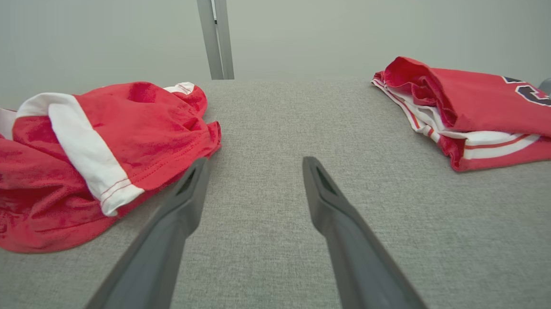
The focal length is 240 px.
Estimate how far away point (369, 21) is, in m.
0.596
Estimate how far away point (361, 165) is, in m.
0.221
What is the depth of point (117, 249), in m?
0.175
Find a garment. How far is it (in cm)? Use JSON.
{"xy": [55, 164], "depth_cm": 17.2}
